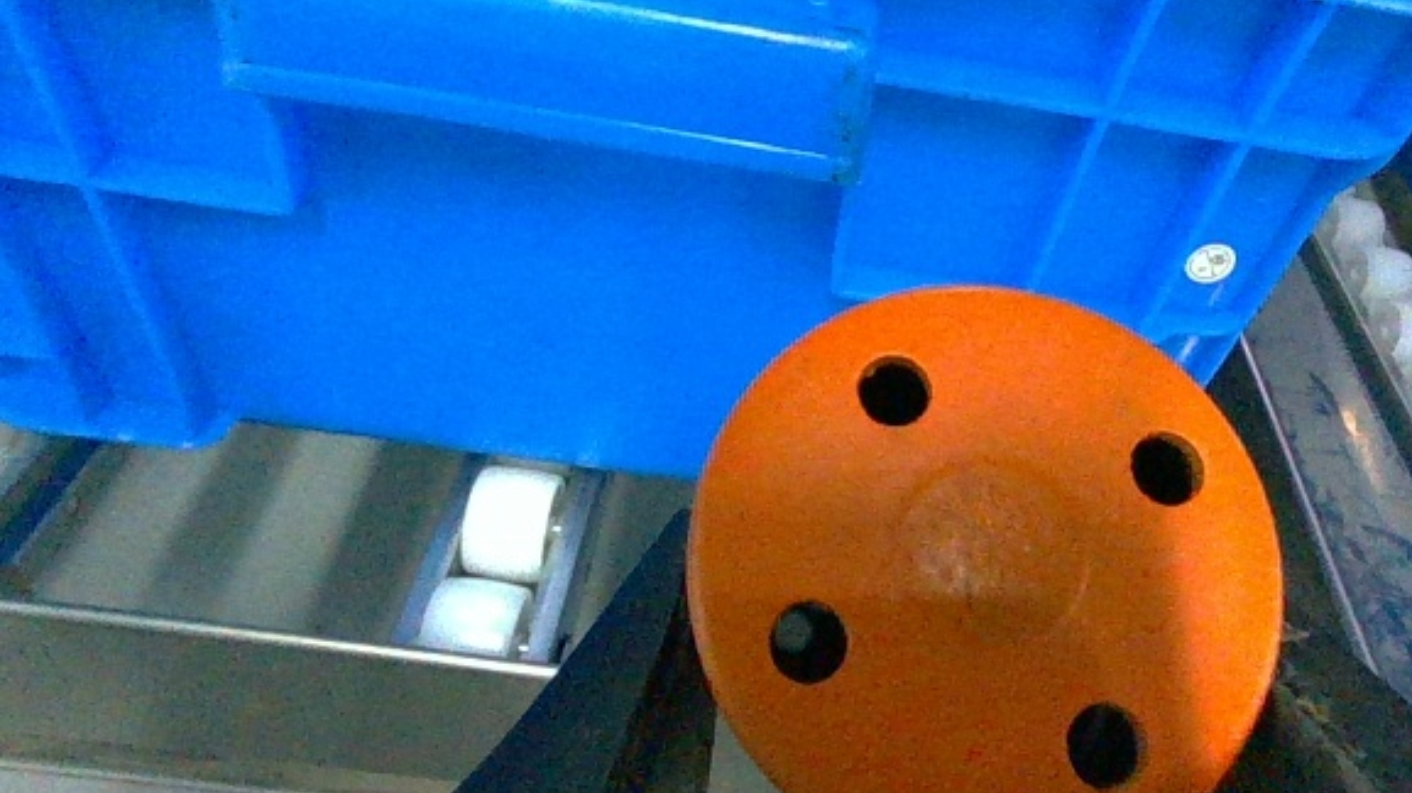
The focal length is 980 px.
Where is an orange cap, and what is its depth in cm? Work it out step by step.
Position in the image: (987, 583)
Endpoints: (686, 586), (1283, 586)
Apparent size = 1283 - 686 = 597 px
Physical size ≈ 4.4 cm
Distance = focal length × physical size / apparent size = 980 × 4.4 / 597 = 7.2 cm
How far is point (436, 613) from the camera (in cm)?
24.2
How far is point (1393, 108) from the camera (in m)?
0.168
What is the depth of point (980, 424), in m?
0.072
